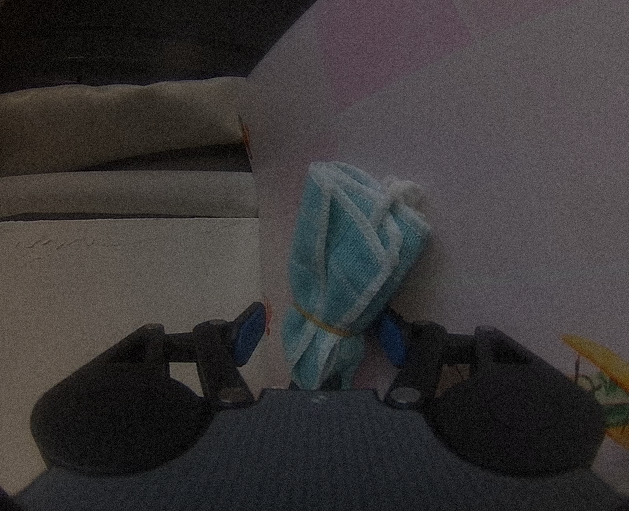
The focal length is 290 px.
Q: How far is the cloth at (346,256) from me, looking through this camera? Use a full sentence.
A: Along the camera's viewing axis, the cloth at (346,256) is 11.2 cm out.
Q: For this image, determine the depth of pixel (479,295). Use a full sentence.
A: From the viewpoint of this photo, pixel (479,295) is 11.0 cm away.
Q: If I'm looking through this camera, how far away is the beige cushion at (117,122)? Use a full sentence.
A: From the viewpoint of this photo, the beige cushion at (117,122) is 18.0 cm away.
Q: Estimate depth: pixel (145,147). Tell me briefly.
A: The depth of pixel (145,147) is 21.6 cm.
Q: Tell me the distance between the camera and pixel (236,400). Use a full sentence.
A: In this image, the depth of pixel (236,400) is roughly 5.4 cm.
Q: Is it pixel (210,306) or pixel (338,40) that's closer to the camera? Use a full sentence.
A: Of pixel (210,306) and pixel (338,40), nearest the camera position is pixel (338,40).
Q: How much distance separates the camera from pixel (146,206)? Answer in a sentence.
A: The distance between the camera and pixel (146,206) comes out to 21.1 cm.
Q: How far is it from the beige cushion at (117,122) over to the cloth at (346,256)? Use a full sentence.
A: Measured in 3D, the distance from the beige cushion at (117,122) to the cloth at (346,256) is 21.2 cm.
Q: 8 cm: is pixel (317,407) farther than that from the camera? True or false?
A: false
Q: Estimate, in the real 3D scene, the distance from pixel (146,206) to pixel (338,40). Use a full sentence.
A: The segment joining pixel (146,206) and pixel (338,40) has a length of 19.5 cm.
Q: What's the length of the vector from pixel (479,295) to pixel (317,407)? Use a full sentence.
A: A string stretched from pixel (479,295) to pixel (317,407) would measure 9.0 cm.
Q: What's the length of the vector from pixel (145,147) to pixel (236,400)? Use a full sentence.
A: The direct distance between pixel (145,147) and pixel (236,400) works out to 24.1 cm.
